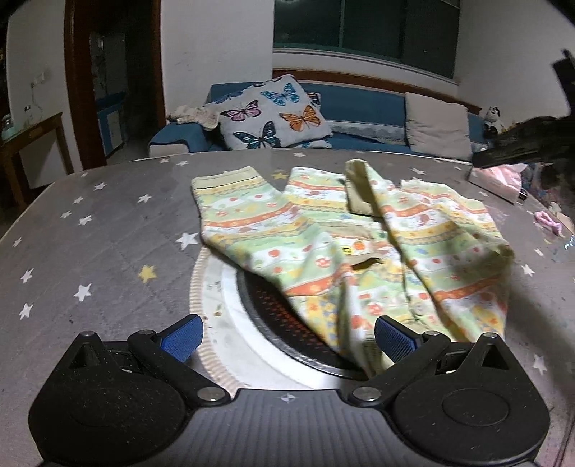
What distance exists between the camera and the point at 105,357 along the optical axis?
6.9 centimetres

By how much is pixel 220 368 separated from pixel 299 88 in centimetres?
164.6

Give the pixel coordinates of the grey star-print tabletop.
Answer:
(90, 223)

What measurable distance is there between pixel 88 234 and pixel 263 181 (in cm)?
25.7

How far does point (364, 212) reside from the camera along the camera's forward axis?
12.80 inches

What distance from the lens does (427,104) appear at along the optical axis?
5.111 ft

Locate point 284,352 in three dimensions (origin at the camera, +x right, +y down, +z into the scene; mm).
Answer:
(-4, 74, 188)

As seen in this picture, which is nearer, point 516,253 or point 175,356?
point 175,356

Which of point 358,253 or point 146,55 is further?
point 146,55

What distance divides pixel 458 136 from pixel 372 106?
0.73m

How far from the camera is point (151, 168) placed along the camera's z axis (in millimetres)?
431

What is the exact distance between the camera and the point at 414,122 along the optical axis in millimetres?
1637

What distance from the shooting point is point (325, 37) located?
1902 millimetres

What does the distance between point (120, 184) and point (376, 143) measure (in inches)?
65.13

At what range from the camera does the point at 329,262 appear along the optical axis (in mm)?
228

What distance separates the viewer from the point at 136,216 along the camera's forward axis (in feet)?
1.02

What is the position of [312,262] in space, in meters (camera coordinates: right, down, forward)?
(0.019, 0.008, 0.229)
